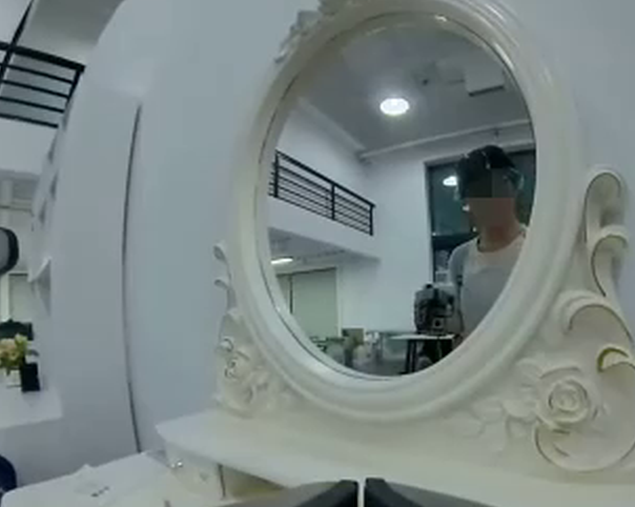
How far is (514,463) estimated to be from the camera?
259mm

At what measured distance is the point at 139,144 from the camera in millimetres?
1179

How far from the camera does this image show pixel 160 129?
3.438 ft

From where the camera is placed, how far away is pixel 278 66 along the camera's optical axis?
0.590m

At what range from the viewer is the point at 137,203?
109.6cm

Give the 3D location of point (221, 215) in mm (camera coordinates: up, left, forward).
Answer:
(85, 208, 705)

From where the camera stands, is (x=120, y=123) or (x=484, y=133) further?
(x=120, y=123)

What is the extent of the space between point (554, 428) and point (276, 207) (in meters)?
0.555

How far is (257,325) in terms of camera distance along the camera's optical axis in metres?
0.530

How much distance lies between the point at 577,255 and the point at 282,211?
1.564 feet

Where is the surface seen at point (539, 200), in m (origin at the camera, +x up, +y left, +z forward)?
(0.065, -0.230, 0.292)

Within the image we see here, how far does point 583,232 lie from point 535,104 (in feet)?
0.549

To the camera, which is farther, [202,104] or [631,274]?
[202,104]

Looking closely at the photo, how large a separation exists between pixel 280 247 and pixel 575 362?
1.623 ft

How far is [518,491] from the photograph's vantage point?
228 mm

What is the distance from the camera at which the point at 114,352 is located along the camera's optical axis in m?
1.015

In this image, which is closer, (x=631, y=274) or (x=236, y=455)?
(x=631, y=274)
